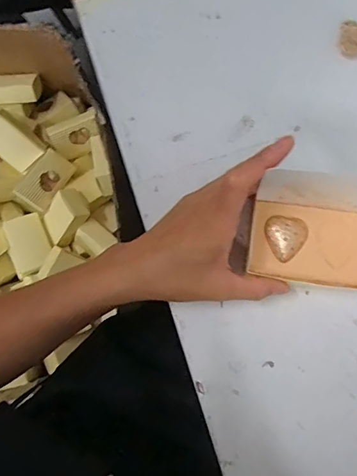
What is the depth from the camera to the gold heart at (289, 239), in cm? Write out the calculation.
Opposite edges: (284, 216), (284, 263)
Real size parallel to the image plane ≈ 3.6 cm
Size in the image = 263 - 216 = 47 px
Focal length ≈ 430 px
Distance from the camera = focal length · real size / size in the image = 430 · 3.6 / 47 = 32.9 cm
